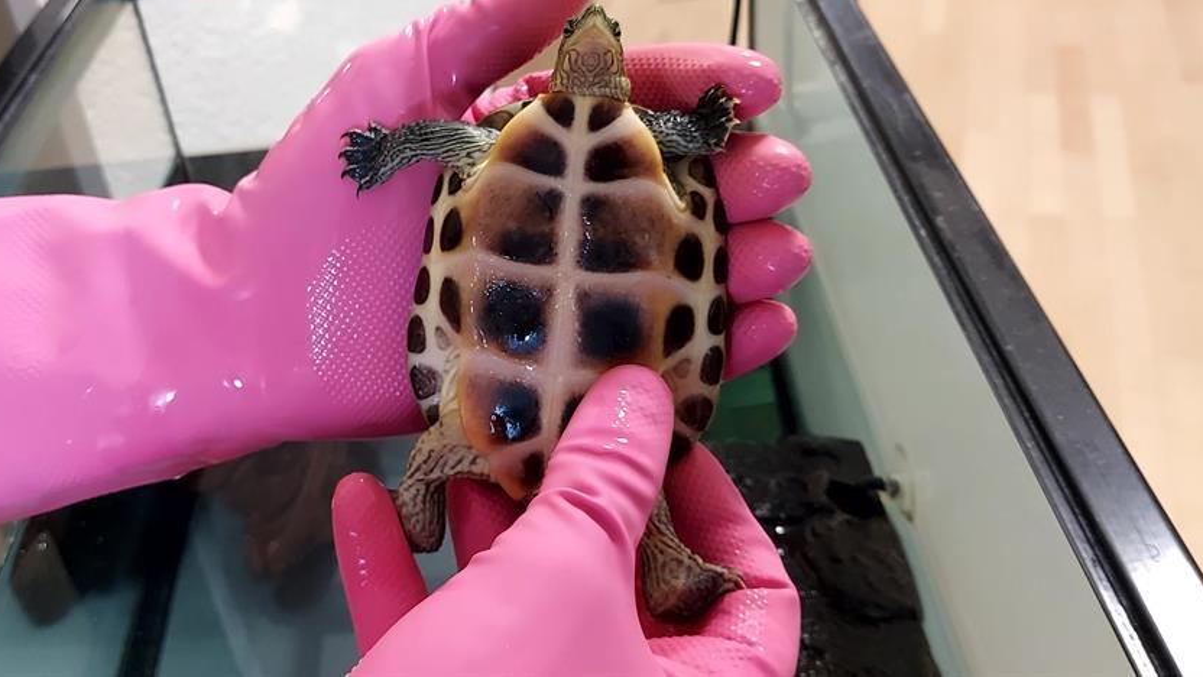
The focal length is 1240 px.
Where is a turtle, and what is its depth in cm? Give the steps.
Location: (558, 285)
Endpoints: (568, 19), (647, 608)
Size in pixels = sqrt((647 - 568)^2 + (608 - 19)^2) = 594 px
Real size ≈ 16.6 cm
Distance from the camera = focal length * real size / size in pixels = 1240 * 16.6 / 594 = 34.7 cm
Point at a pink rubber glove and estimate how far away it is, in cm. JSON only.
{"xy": [198, 292], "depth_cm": 38.3}
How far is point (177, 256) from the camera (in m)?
0.39
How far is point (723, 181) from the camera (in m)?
0.36
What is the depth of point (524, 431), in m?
0.34
